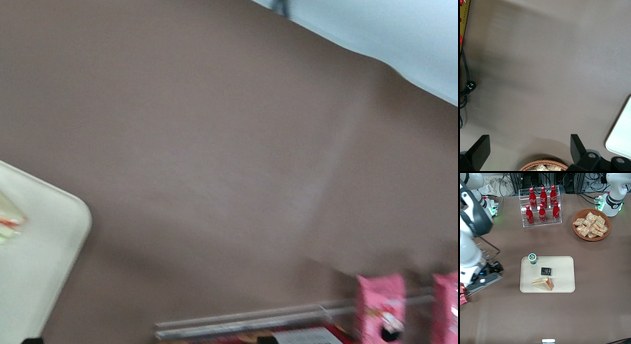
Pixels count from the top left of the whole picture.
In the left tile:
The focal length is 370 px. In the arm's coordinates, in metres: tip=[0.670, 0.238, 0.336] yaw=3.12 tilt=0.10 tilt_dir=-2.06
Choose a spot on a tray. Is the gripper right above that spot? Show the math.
Tray: pixel (49, 242)
Where the gripper would land: (160, 243)
Error right in the image ~ -0.145 m
Error up in the image ~ 0.005 m
Image right, in the arm's axes = (cos(yaw), sin(yaw)) = (cos(3.12), sin(3.12)) = (-1.000, 0.022)
Image up, in the arm's axes = (-sin(yaw), cos(yaw)) = (-0.022, -1.000)
Move = error right * image right + error up * image up = -0.145 * (-1.000, 0.022) + 0.005 * (-0.022, -1.000) = (0.145, -0.008) m
Target = tip + move = (0.670, 0.238) + (0.145, -0.008) = (0.815, 0.230) m
Length of the move = sqrt(0.145**2 + (-0.008)**2) = 0.145 m
Lined up (within 0.02 m)? 0.145 >= 0.02, so no
